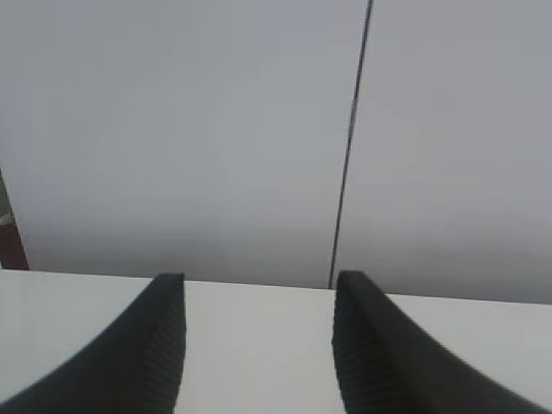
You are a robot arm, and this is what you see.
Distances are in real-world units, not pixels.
the point at (x=175, y=211) to the point at (x=15, y=145) straight line:
18.6 centimeters.
depth of the point at (x=175, y=211):
62.5 centimeters.
the point at (x=15, y=145) depth:
57.2 centimeters.
the point at (x=37, y=29) depth:
48.9 centimeters.
which nearer the point at (x=436, y=133) vs the point at (x=0, y=9):
The point at (x=0, y=9).
the point at (x=450, y=48) depth (from camera):
49.7 centimeters.
the point at (x=305, y=348) camera range:
52.3 centimeters.
